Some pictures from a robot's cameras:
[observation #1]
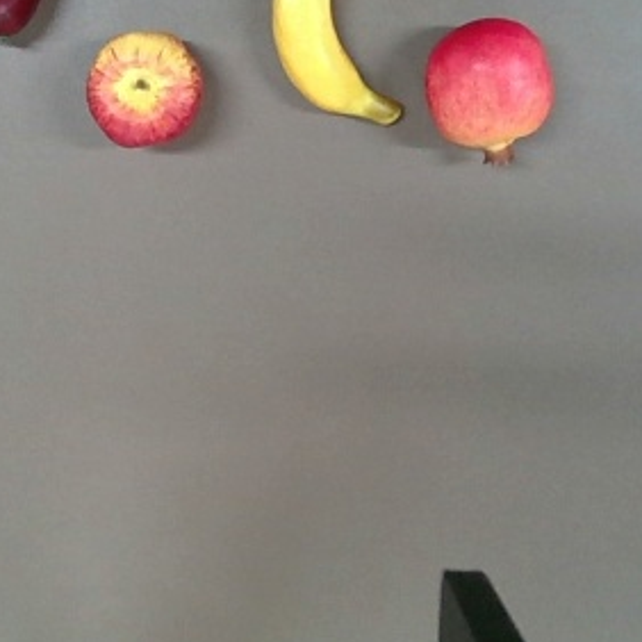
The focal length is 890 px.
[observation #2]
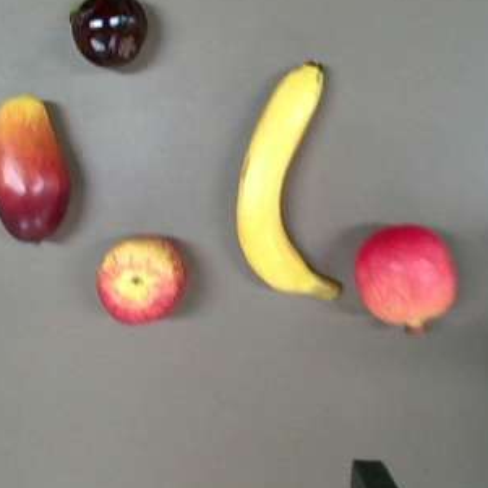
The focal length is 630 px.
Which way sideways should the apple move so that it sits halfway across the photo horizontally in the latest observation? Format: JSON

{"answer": "right"}

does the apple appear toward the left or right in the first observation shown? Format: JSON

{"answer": "left"}

